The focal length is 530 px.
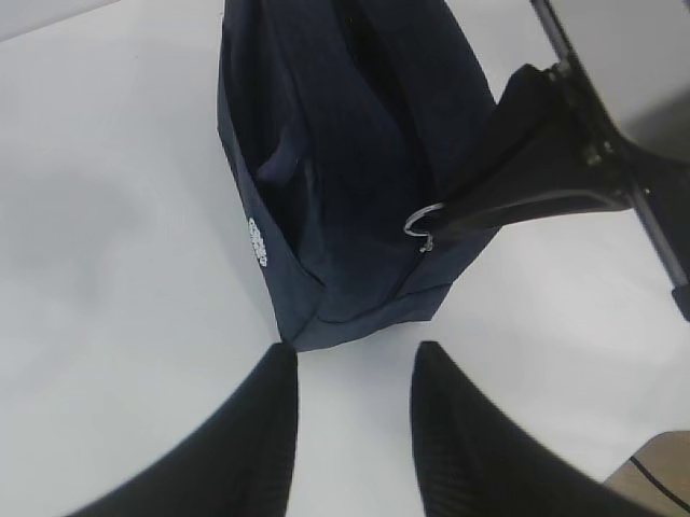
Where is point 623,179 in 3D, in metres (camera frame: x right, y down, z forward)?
(0.084, -0.019, 0.162)

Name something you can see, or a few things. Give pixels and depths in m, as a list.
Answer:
- lunch bag (335, 162): 0.242 m

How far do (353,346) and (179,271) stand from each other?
0.147m

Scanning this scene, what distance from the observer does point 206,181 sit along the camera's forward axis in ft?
1.467

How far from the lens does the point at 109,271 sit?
0.408m

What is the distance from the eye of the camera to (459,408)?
0.287ft

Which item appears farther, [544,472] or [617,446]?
[617,446]

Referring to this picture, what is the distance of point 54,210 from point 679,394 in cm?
51.1

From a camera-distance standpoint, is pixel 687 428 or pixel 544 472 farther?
pixel 687 428

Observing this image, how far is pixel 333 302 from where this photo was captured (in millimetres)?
289

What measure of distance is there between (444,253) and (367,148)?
0.073 metres

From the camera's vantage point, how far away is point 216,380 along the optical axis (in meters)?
0.386

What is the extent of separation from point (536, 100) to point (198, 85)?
1.236 ft

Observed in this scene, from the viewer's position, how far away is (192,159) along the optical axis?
0.454 metres

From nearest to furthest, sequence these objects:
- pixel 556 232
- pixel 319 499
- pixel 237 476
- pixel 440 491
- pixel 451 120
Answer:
pixel 237 476
pixel 440 491
pixel 451 120
pixel 319 499
pixel 556 232

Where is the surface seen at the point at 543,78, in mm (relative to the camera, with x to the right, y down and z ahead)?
(65, -53, 175)

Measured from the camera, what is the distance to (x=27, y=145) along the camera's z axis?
1.452 ft

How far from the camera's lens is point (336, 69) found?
0.260 meters
